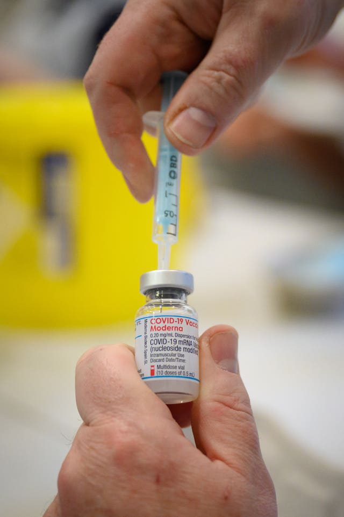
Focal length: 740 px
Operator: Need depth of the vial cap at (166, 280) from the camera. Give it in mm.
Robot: About 268mm
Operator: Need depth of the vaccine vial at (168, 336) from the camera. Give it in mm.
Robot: About 255mm
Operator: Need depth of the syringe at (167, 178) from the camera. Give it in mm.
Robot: About 316mm
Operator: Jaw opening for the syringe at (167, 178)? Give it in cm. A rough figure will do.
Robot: About 1cm
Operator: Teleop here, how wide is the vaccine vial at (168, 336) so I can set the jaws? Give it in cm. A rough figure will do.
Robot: About 2cm
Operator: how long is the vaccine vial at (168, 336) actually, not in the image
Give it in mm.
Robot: About 47mm
